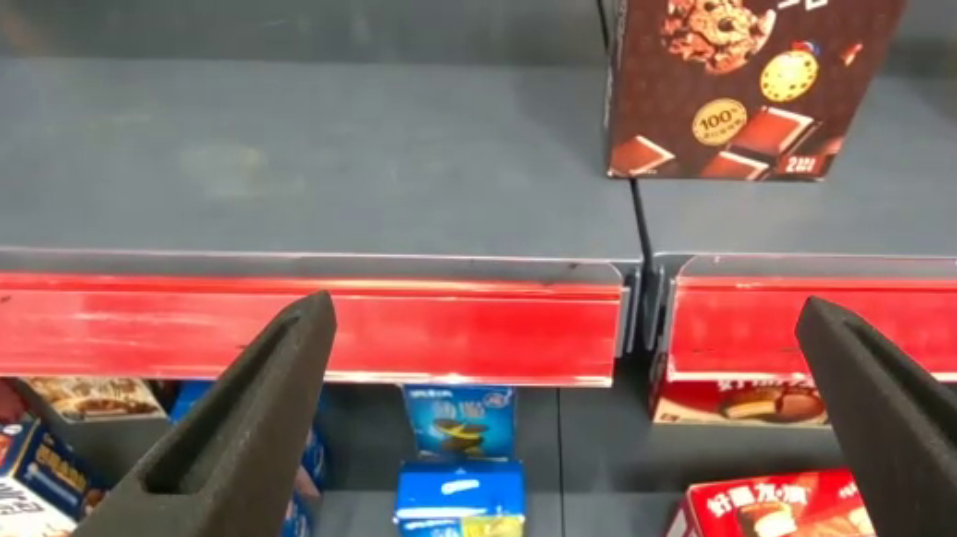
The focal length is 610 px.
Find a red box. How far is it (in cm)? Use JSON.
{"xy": [771, 532], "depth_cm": 47.7}
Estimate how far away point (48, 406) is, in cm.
61.0
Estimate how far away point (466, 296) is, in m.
0.22
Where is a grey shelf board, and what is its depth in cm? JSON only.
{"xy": [294, 135], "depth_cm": 26.3}
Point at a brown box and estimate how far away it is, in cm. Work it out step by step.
Position in the image: (741, 74)
Edges: (610, 90), (865, 90)
Size in pixels = 865 - 610 = 255 px
Real size ~ 9.1 cm
Depth = focal length * real size / size in pixels = 610 * 9.1 / 255 = 21.8 cm
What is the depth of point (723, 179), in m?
0.24
